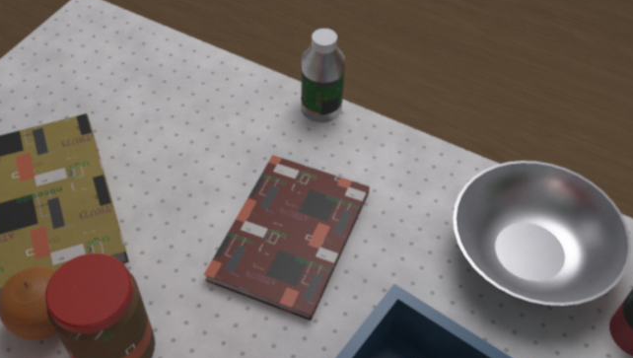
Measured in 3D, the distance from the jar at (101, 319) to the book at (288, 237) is 10.1 inches.
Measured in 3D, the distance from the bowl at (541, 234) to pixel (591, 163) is 56.2 inches.
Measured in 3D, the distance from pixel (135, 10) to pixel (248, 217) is 74.6 inches.
